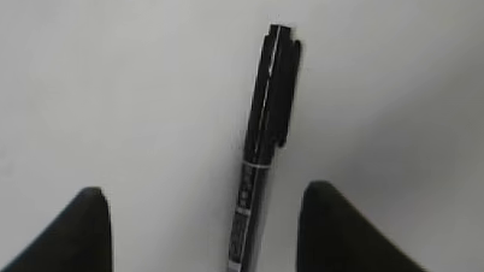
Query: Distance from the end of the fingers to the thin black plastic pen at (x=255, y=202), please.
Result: Around 8.9 centimetres, I'd say.
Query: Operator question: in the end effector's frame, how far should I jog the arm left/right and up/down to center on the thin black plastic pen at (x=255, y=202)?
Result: Go 1.9 centimetres to the right and 4.3 centimetres down.
